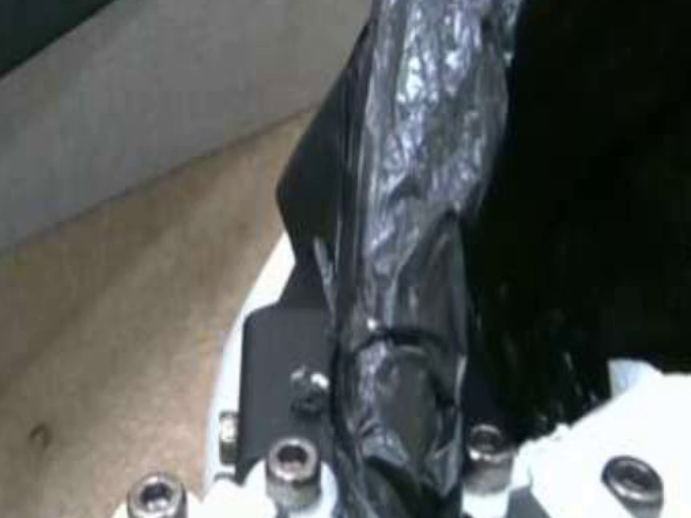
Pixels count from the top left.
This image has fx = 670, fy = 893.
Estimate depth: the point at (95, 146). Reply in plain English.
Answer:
The range from the camera to the point at (95, 146) is 19.8 inches.
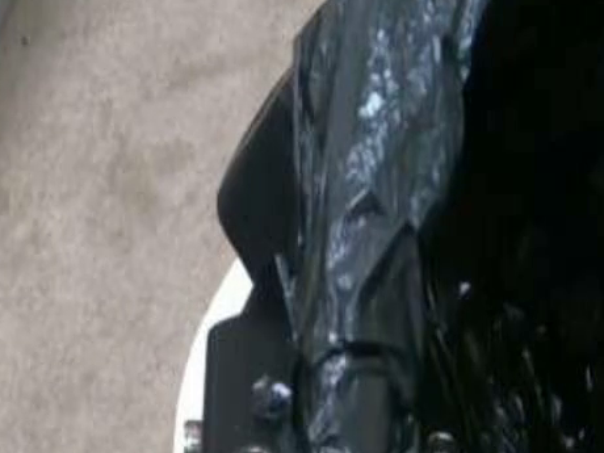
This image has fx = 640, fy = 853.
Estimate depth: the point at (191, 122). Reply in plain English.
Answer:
The range from the camera to the point at (191, 122) is 26.0 inches.
